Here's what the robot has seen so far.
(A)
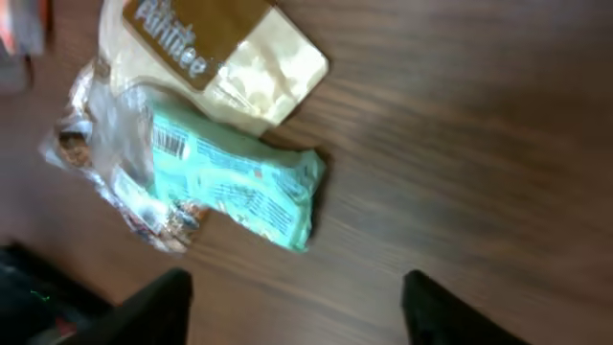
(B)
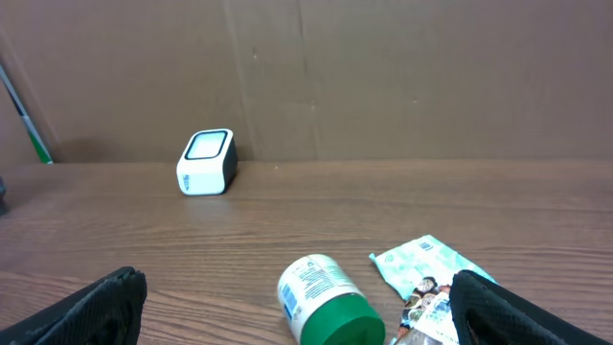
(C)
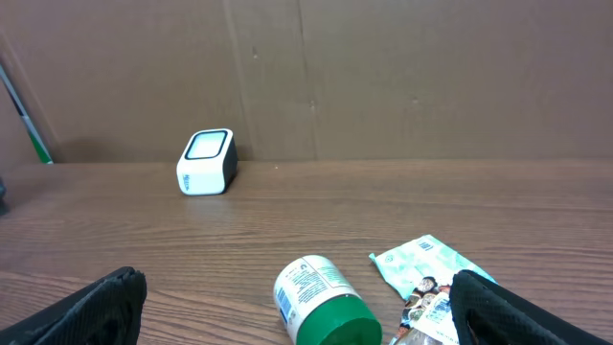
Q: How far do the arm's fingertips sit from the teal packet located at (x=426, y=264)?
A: 10.4 in, roughly.
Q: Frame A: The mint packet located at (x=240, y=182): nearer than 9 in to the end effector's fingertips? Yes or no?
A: Yes
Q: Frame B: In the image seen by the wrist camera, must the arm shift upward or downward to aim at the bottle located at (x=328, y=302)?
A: Down.
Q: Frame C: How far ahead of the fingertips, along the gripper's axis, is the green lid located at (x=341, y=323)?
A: The green lid located at (x=341, y=323) is 3.3 in ahead.
